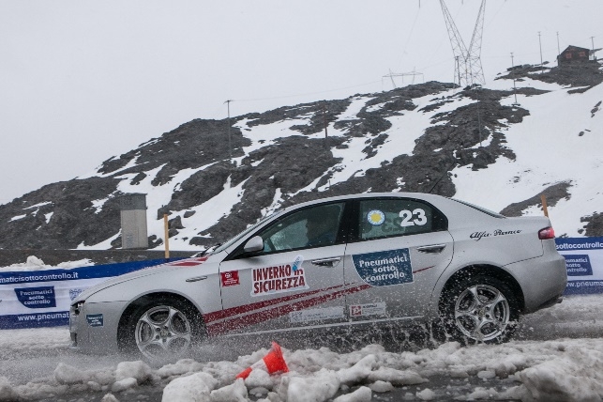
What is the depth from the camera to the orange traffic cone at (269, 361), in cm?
449.6
